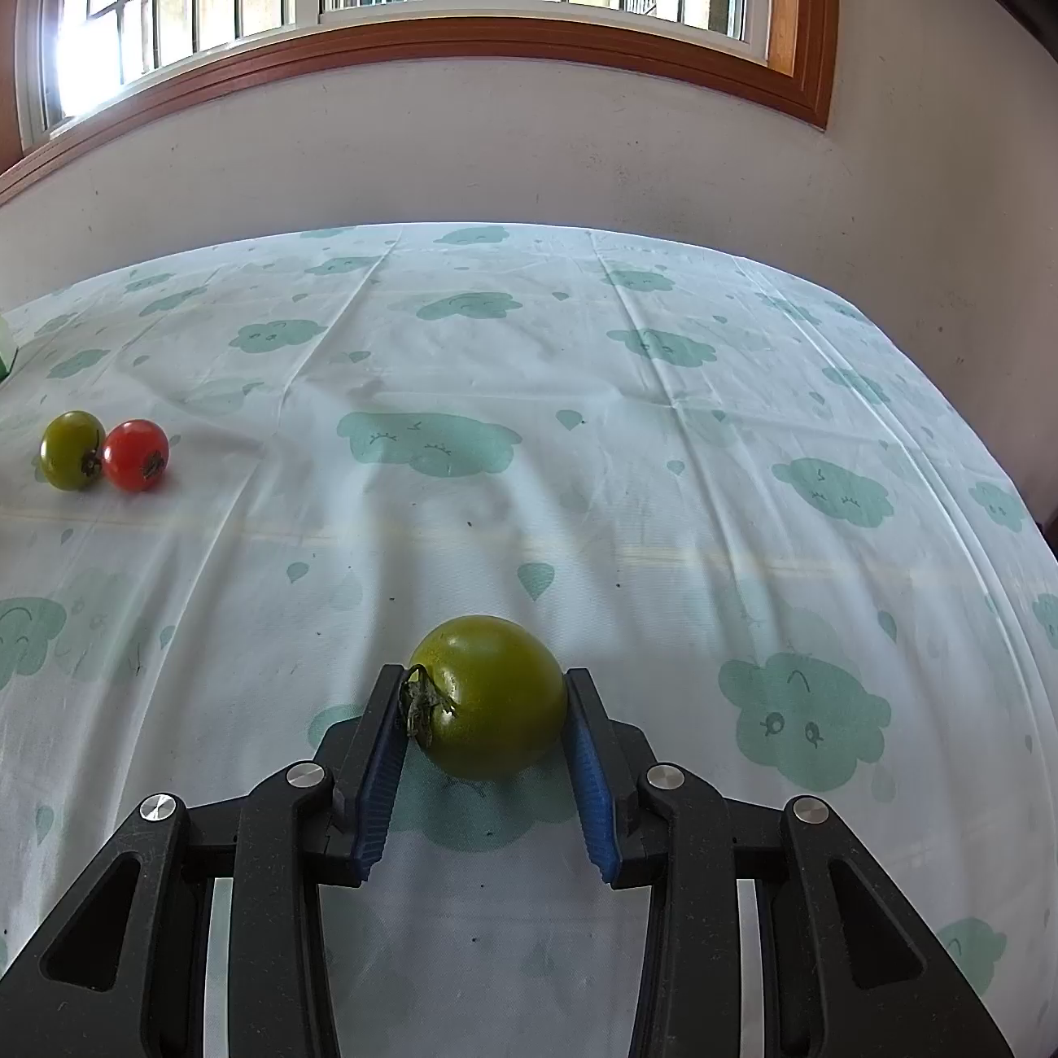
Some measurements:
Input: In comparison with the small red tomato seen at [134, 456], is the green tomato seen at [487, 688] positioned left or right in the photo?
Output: right
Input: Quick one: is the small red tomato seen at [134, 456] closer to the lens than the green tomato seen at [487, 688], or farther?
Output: farther
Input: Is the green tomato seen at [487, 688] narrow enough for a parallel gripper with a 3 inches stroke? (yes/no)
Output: yes
